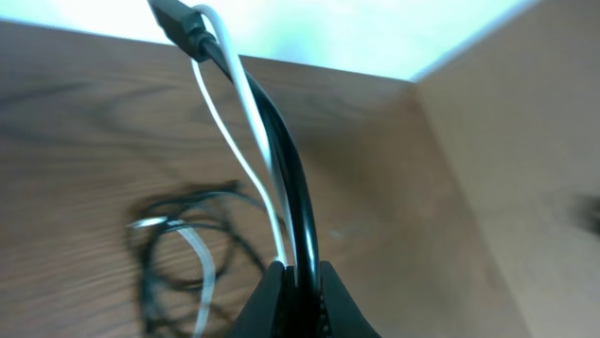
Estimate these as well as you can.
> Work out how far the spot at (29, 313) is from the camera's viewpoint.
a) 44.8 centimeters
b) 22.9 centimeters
b
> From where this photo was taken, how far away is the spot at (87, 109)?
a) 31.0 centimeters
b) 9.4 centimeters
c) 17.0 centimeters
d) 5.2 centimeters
a
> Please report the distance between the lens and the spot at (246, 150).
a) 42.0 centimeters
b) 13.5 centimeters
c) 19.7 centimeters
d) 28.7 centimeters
a
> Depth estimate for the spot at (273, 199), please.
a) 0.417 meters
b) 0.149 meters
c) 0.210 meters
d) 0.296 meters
a
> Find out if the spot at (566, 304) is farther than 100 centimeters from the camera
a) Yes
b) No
b
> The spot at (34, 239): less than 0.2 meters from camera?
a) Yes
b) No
b
